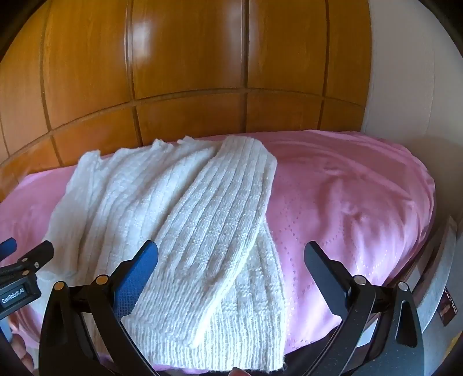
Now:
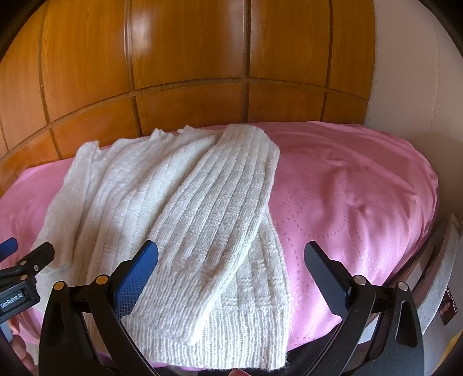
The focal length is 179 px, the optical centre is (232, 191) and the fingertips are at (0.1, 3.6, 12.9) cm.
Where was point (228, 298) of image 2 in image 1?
[228, 303]
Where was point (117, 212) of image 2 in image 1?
[121, 222]
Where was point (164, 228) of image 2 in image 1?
[167, 237]
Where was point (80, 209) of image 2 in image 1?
[83, 218]
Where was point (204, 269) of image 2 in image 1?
[206, 276]
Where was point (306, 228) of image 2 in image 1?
[302, 237]
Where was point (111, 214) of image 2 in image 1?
[116, 224]
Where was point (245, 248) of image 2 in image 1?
[243, 256]
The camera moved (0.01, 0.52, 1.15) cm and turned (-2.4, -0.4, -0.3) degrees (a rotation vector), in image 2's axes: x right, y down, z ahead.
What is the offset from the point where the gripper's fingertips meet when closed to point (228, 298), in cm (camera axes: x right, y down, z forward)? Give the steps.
Match in image 1: (228, 303)
Lens distortion: too large to triangulate
Depth ~ 14.4 cm
Right of the camera ~ -0.4 cm
Down from the camera ~ 9.9 cm
Offset = (right, down, depth) - fingertips = (-0.4, 9.9, 14.4) - (0.1, 3.6, 12.9) = (-0.5, 6.3, 1.5) cm
Between the fingers? no
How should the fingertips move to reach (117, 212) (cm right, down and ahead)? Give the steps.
Match in image 1: (121, 222)
Lens distortion: too large to triangulate
Depth ~ 18.3 cm
Right of the camera ~ -14.0 cm
Down from the camera ~ 2.5 cm
Offset = (right, down, depth) - fingertips = (-14.0, 2.5, 18.3) - (0.1, 3.6, 12.9) = (-14.1, -1.1, 5.4) cm
Between the fingers? no
